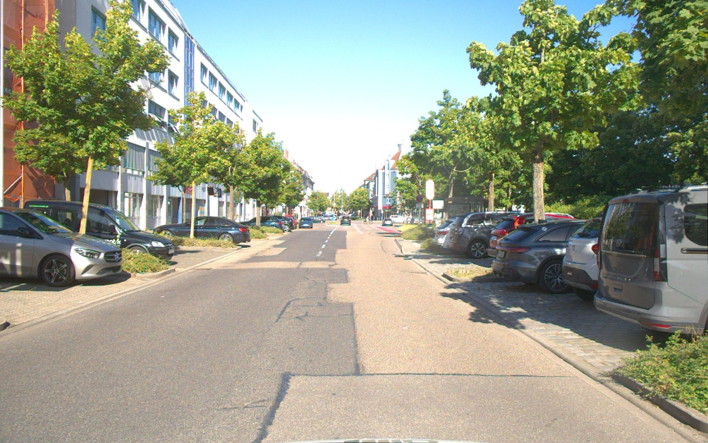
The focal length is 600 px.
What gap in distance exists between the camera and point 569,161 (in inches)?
1931

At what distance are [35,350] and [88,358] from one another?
98 centimetres

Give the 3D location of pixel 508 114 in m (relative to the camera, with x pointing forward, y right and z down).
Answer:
(14.18, 3.54, -2.34)

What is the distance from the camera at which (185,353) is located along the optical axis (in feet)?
21.7

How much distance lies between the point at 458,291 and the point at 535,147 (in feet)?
14.4

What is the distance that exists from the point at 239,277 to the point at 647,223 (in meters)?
9.89

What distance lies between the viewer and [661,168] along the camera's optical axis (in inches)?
1507

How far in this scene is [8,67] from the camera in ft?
47.7

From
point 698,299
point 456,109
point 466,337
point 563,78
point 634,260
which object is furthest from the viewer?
point 456,109

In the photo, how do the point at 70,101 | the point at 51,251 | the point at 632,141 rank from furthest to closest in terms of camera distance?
the point at 632,141 > the point at 70,101 > the point at 51,251

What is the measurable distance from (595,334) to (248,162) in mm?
32690

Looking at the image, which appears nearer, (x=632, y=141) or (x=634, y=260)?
(x=634, y=260)

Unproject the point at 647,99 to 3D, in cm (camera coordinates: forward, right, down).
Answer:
(616, 298, -117)

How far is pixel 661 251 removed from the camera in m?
6.51

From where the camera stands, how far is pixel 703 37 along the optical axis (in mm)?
4702

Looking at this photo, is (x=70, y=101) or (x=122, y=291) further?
(x=70, y=101)

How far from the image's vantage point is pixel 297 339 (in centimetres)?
734

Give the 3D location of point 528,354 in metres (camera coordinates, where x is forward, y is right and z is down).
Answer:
(6.97, 1.98, 1.52)

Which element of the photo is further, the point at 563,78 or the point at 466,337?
the point at 563,78

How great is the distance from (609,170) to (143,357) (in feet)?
139

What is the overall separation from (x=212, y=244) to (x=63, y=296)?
15874mm

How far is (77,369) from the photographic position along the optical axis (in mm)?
5888

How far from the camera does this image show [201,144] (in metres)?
27.1
